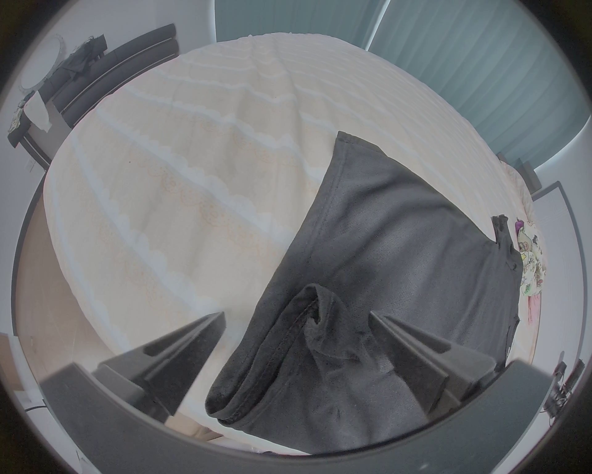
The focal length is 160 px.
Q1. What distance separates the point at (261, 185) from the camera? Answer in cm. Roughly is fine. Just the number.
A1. 14

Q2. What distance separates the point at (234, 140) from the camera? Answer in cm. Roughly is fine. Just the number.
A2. 15

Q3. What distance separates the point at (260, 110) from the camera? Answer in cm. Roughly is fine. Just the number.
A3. 17

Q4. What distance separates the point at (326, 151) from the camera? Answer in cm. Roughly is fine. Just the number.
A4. 16

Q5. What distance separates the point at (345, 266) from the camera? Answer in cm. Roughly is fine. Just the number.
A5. 12

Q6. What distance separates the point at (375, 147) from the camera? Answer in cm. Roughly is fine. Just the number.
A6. 17

